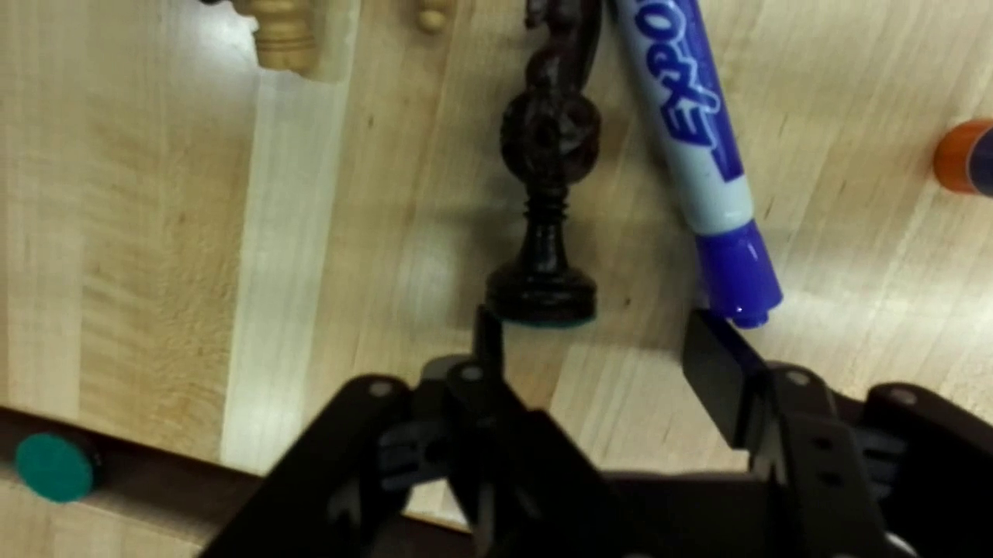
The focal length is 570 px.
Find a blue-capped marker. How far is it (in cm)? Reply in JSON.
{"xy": [663, 29], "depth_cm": 13.2}
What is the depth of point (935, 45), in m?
0.145
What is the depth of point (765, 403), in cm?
12.3
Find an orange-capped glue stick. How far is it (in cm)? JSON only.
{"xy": [963, 153], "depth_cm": 14.1}
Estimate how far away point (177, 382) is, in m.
0.190
